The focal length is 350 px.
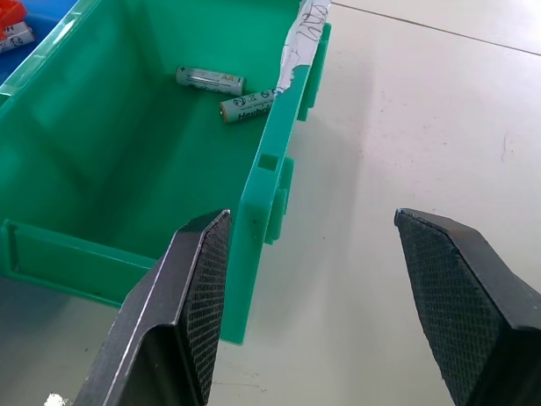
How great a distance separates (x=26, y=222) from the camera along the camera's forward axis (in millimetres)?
152

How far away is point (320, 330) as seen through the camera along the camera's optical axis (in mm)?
175

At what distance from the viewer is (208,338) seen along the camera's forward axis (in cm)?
7.1

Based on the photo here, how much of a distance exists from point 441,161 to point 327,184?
86mm

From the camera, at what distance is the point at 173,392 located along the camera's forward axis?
61mm

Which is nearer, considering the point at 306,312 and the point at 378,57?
the point at 306,312

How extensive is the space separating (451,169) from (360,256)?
10.0 centimetres

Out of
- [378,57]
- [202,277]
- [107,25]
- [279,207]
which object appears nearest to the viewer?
[202,277]

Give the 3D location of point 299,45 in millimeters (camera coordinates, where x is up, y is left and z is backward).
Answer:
(79, -15, -172)

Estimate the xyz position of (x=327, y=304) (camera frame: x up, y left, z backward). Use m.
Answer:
(-0.053, -0.029, -0.182)

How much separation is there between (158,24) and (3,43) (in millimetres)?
117

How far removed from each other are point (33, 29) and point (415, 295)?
1.012ft

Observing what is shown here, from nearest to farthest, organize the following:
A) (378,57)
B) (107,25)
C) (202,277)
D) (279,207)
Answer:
(202,277) < (279,207) < (107,25) < (378,57)

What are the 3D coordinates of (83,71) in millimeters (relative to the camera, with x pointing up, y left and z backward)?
(69, 98, -178)

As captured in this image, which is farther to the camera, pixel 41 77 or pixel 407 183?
pixel 407 183

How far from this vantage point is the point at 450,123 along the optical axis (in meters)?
0.261

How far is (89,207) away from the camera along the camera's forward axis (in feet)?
0.640

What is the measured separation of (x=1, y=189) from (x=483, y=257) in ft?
0.551

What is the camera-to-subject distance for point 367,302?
18.4 centimetres

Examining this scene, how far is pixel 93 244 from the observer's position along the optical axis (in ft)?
0.448

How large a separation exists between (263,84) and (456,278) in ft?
0.682

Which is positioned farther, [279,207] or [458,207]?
[458,207]

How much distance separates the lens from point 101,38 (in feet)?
0.616
